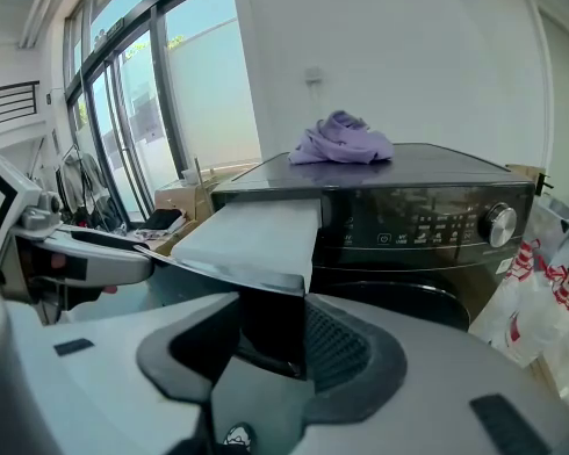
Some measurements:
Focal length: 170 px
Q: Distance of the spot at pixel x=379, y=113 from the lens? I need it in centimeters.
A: around 76.9 centimetres
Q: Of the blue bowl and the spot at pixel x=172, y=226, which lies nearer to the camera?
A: no blue bowl in view
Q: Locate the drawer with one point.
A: x=257, y=233
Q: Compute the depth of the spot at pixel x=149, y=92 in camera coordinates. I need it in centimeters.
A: around 115.4 centimetres
